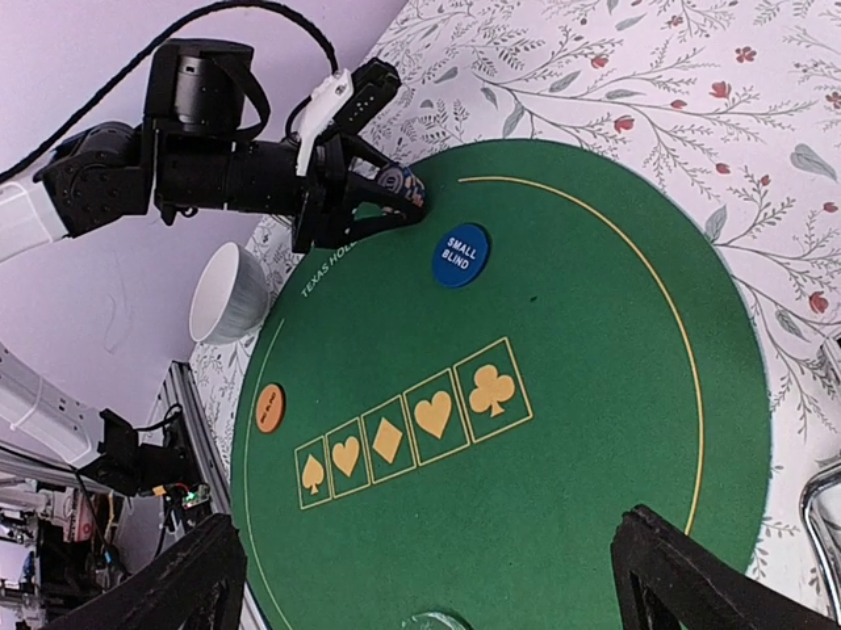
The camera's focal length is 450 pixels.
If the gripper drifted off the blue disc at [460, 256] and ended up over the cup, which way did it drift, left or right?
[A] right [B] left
B
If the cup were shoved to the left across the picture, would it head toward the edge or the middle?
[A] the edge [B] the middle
A
